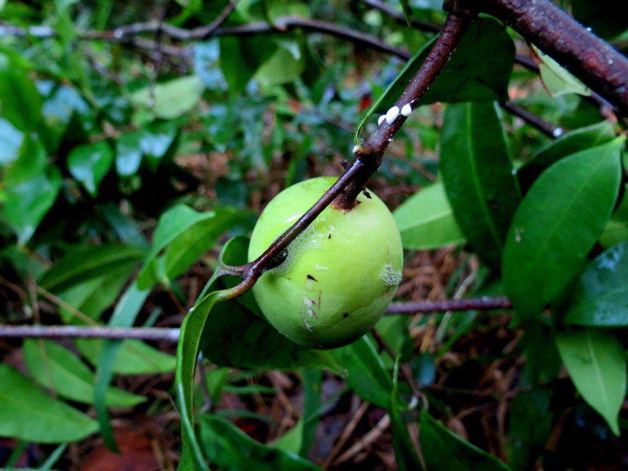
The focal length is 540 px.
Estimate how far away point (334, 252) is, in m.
0.172
